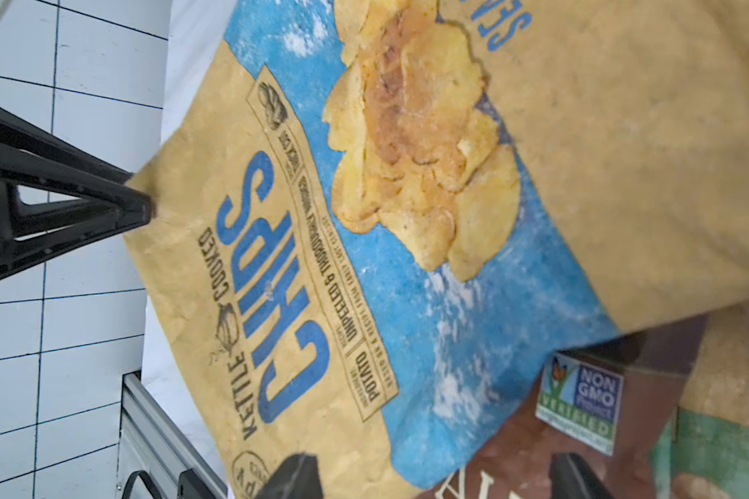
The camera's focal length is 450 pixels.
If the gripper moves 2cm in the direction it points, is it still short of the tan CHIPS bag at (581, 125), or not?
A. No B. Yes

B.

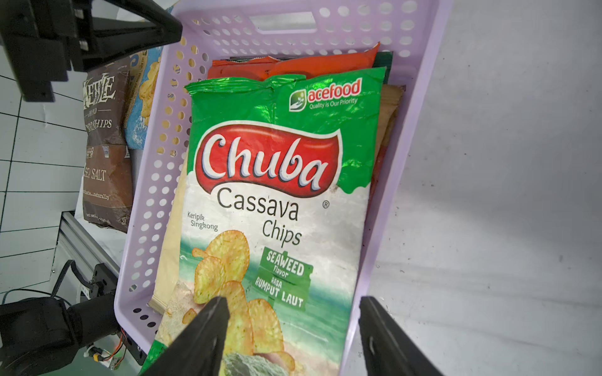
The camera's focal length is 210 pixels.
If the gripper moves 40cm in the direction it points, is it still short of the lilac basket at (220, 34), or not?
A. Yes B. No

B.

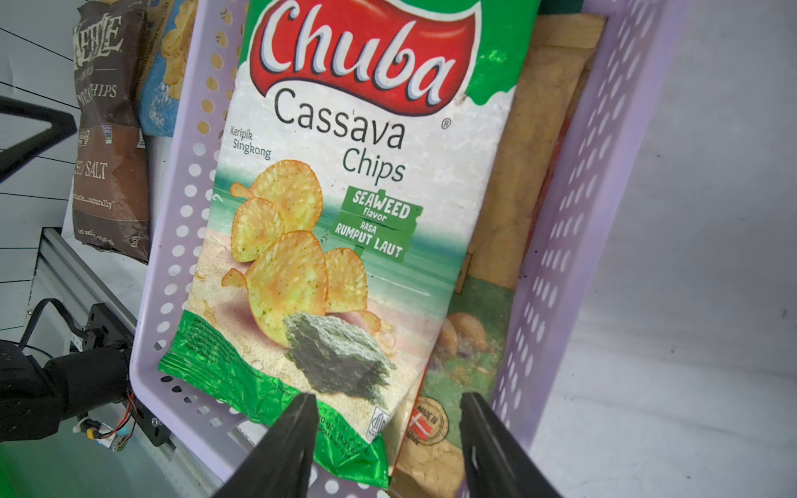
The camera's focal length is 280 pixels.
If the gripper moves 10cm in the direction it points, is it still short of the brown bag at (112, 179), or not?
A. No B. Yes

B.

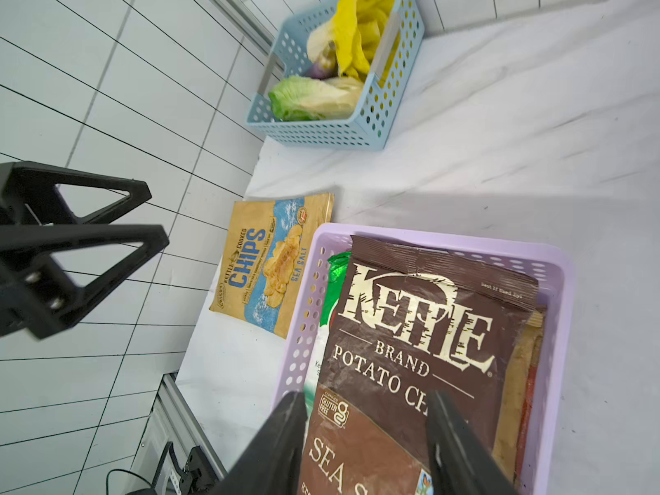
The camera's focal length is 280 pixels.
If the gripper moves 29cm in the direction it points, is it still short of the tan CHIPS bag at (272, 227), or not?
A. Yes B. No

A.

